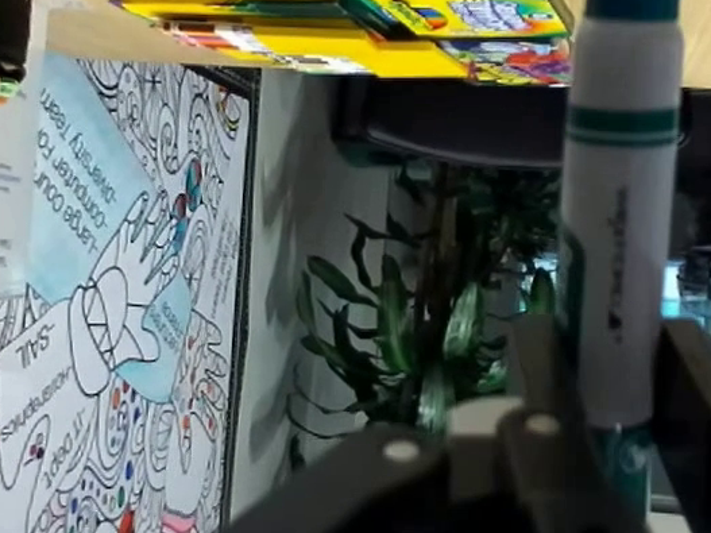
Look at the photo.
distance camera the spot at pixel (490,381)
a) 1.14m b) 2.47m c) 0.52m d) 5.37m
=> b
Depth of the spot at pixel (279,332) minus depth of the spot at pixel (45,351)?
a) 0.62m b) 1.11m
=> b
Are the camera and the spot at pixel (602,398) separated by more than 0.07m?
a) Yes b) No
=> a
